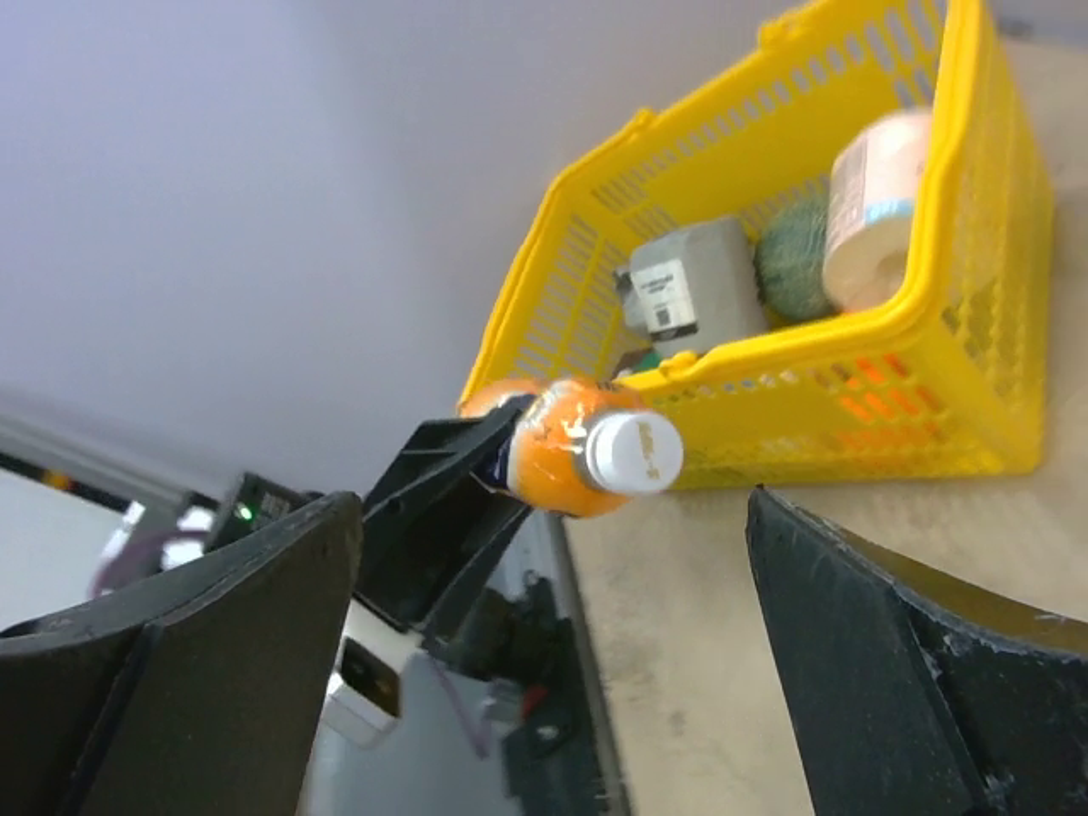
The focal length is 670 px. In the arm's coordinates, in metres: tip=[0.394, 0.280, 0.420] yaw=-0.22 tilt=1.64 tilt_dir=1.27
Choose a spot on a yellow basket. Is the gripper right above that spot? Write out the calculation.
Yellow basket: at (920, 386)
Where the gripper would land: right of the picture
Gap right in the picture ≈ 0.042 m (measured parallel to the ground, though from here the point appears left of the landing spot)
Gap up in the picture ≈ 0.184 m
Picture right, in the arm's axes = (cos(yaw), sin(yaw)) = (cos(-0.22), sin(-0.22)) = (0.976, -0.218)
Picture up, in the arm's axes = (-sin(yaw), cos(yaw)) = (0.218, 0.976)
Move = gap right * picture right + gap up * picture up = 0.042 * (0.976, -0.218) + 0.184 * (0.218, 0.976) = (0.081, 0.170) m
Target = tip + move = (0.394, 0.280) + (0.081, 0.170) = (0.475, 0.450) m
Length of the move = sqrt(0.081^2 + 0.170^2) = 0.188 m
Lined up (within 0.02 m)? 0.188 >= 0.02, so no
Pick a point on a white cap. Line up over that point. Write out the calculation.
White cap: at (633, 449)
Where the gripper would land: right of the picture
Gap right in the picture ≈ -0.042 m
Gap up in the picture ≈ 0.097 m
Picture right, in the arm's axes = (cos(yaw), sin(yaw)) = (cos(-0.22), sin(-0.22)) = (0.976, -0.218)
Picture up, in the arm's axes = (-sin(yaw), cos(yaw)) = (0.218, 0.976)
Move = gap right * picture right + gap up * picture up = -0.042 * (0.976, -0.218) + 0.097 * (0.218, 0.976) = (-0.020, 0.104) m
Target = tip + move = (0.394, 0.280) + (-0.020, 0.104) = (0.374, 0.384) m
Length of the move = sqrt((-0.020)^2 + 0.104^2) = 0.106 m
Already lined up (within 0.02 m)? 0.106 >= 0.02, so no
